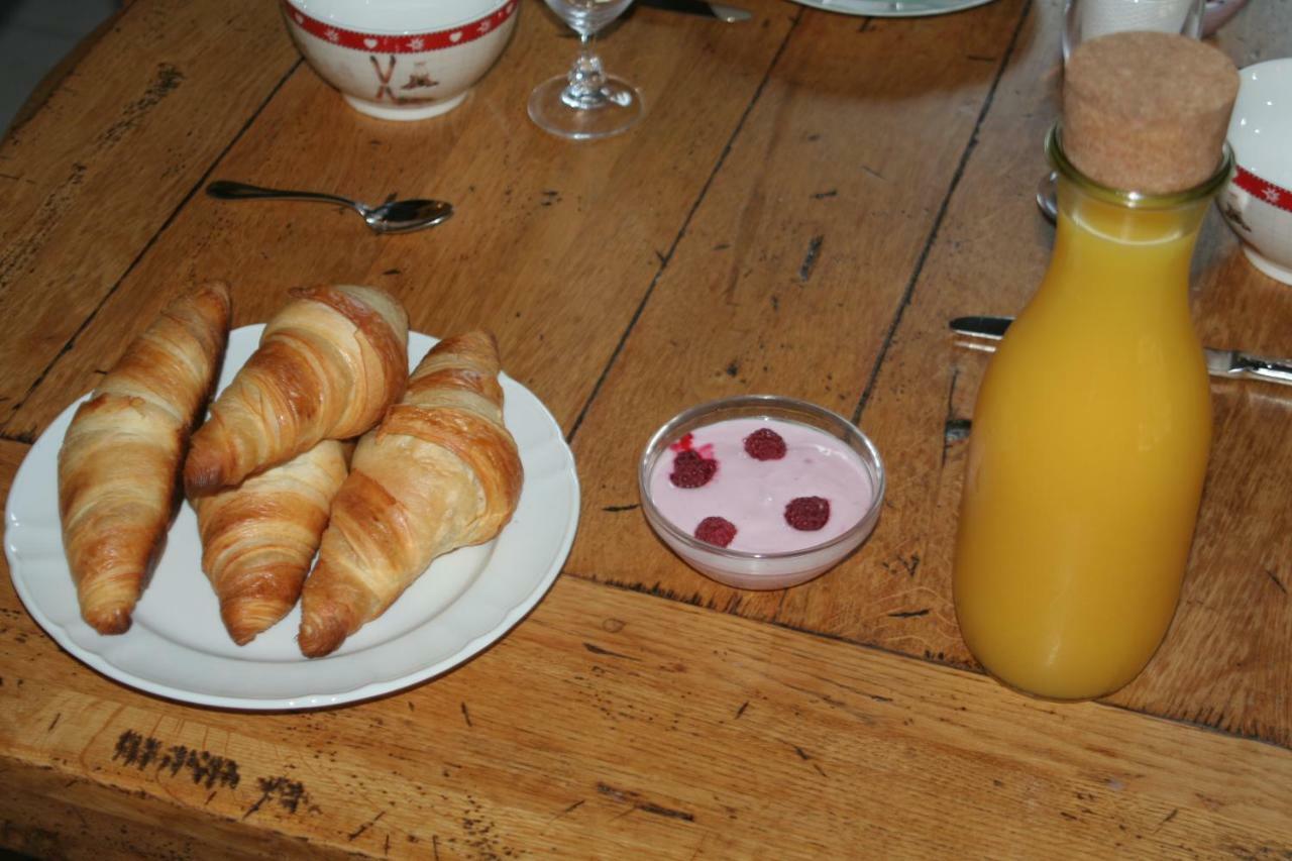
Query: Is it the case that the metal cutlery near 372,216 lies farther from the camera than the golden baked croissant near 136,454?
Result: yep
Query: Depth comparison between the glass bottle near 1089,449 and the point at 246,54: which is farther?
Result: the point at 246,54
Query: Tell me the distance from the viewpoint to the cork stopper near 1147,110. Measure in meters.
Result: 0.809 meters
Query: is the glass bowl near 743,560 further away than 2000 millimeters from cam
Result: nope
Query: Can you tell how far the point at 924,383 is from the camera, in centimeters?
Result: 113.3 centimeters
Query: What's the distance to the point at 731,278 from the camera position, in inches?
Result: 47.2 inches
